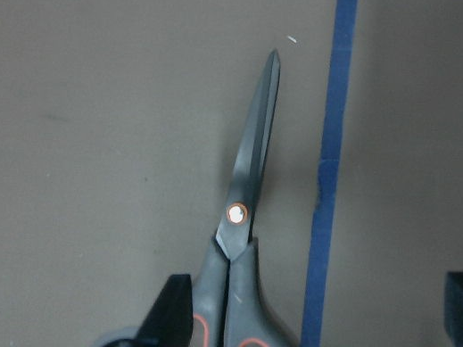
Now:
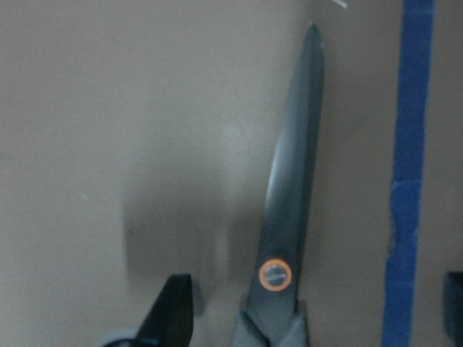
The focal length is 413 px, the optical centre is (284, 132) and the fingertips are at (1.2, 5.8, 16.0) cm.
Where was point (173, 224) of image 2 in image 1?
[175, 176]
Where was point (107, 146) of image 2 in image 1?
[136, 120]
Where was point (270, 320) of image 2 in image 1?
[231, 245]
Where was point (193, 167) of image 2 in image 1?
[191, 138]
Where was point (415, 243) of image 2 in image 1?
[333, 203]
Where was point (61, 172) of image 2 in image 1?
[105, 135]
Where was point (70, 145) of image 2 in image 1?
[113, 117]
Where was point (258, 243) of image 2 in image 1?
[227, 192]
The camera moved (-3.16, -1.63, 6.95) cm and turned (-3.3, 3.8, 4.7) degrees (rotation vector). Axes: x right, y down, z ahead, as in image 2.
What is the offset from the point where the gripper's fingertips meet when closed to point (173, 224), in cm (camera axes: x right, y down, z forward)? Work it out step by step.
Match in image 1: (175, 176)
Lens distortion: small
Corrected for the turn = (175, 176) rotated by (3.3, -3.8, -4.7) degrees = (149, 163)
Parallax in y = 163 - 224 = -61 px
Pixels from centre = 163 - 132 = 31 px
Depth = (focal length × move down - pixels from centre × move ahead) / parallax = (413 × (-1.63) - 31 × 6.95) / (-61) = (-673.19 - 215.45) / (-61) = -888.64 / (-61) = 14.6 cm
Right of the camera = (x - centre x) × depth / focal length = (173 - 284) × 14.6 / 413 = -3.9 cm
Down from the camera = (y - centre y) × depth / focal length = (224 - 132) × 14.6 / 413 = 3.3 cm
Offset = (right, down, depth) - fingertips = (-3.9, 3.3, 14.6) - (1.2, 5.8, 16.0) = (-5.1, -2.5, -1.4) cm
Between the fingers? no
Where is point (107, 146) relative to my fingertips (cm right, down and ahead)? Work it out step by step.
Match in image 1: (136, 120)
Lens distortion: small
Corrected for the turn = (136, 120) rotated by (3.3, -3.8, -4.7) degrees = (102, 109)
Parallax in y = 109 - 146 = -37 px
Pixels from centre = 109 - 132 = -23 px
Depth = (focal length × move down - pixels from centre × move ahead) / parallax = (413 × (-1.63) - (-23) × 6.95) / (-37) = (-673.19 - (-159.85)) / (-37) = -513.34 / (-37) = 13.9 cm
Right of the camera = (x - centre x) × depth / focal length = (107 - 284) × 13.9 / 413 = -6.0 cm
Down from the camera = (y - centre y) × depth / focal length = (146 - 132) × 13.9 / 413 = 0.5 cm
Offset = (right, down, depth) - fingertips = (-6.0, 0.5, 13.9) - (1.2, 5.8, 16.0) = (-7.2, -5.3, -2.1) cm
Between the fingers? no
